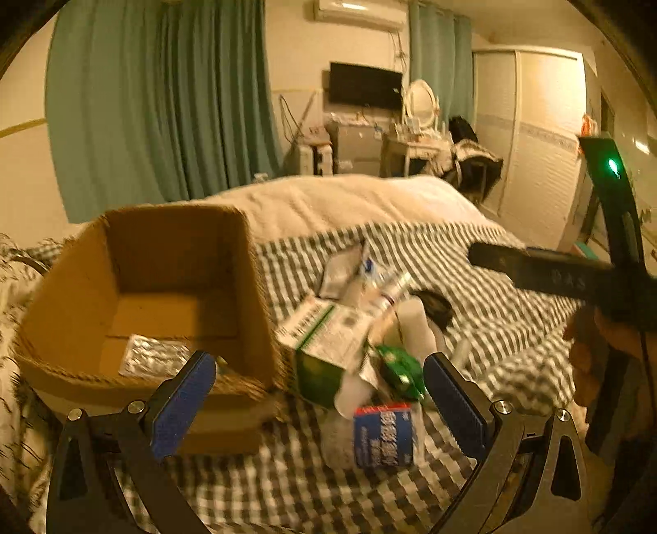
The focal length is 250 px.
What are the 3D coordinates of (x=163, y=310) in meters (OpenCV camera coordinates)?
(-0.233, 0.044, 0.328)

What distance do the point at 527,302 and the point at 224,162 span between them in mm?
2422

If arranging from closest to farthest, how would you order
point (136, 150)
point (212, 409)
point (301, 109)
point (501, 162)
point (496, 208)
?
point (212, 409), point (136, 150), point (501, 162), point (301, 109), point (496, 208)

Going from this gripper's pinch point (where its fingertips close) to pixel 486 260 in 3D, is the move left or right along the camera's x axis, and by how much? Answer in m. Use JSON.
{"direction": "right", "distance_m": 0.112}

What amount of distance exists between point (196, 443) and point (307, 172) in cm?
196.3

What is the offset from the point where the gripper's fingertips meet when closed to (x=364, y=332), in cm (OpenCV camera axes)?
(4.4, 1.4, 10.3)

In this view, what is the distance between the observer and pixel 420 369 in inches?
9.21

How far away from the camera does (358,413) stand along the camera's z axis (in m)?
0.195

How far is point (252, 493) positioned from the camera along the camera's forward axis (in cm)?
17.1

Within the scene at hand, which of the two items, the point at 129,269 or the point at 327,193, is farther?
the point at 327,193

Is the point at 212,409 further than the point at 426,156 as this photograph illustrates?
No

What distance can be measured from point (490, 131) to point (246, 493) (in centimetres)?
313.2

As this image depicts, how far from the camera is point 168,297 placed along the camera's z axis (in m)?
0.349

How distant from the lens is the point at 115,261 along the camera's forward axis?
297mm

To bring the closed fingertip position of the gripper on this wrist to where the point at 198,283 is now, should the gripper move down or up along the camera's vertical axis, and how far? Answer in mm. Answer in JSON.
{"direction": "up", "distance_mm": 32}

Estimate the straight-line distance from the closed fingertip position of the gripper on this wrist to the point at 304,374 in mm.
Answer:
114

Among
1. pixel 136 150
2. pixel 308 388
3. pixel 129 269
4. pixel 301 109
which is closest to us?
pixel 308 388

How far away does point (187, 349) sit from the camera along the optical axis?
0.288 metres

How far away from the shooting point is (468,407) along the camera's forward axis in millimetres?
67

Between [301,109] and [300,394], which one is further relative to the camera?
[301,109]

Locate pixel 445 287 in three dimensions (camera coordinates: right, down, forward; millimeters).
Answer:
(216, 11, 392)

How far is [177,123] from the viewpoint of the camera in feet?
5.548

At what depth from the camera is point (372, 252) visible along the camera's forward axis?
0.449 m

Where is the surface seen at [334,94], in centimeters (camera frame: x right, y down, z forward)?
(15.0, -167.0, 180.7)

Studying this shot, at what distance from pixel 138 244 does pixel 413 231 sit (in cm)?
50.0

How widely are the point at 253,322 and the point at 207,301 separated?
0.592 ft

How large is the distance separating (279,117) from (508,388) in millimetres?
2380
